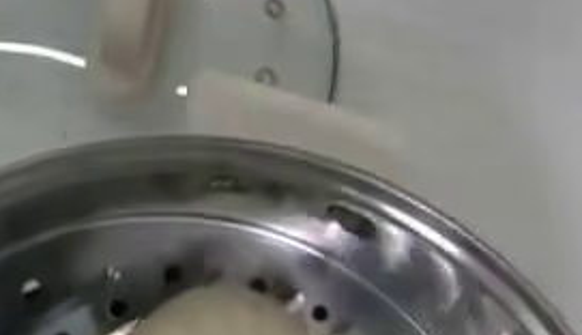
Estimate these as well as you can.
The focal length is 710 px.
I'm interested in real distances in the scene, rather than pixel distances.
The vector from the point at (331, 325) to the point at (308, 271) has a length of 2.5 cm.
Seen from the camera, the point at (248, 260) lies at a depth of 26.8 cm.
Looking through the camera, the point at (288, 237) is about 26.6 cm away.
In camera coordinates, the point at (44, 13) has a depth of 44.7 cm.
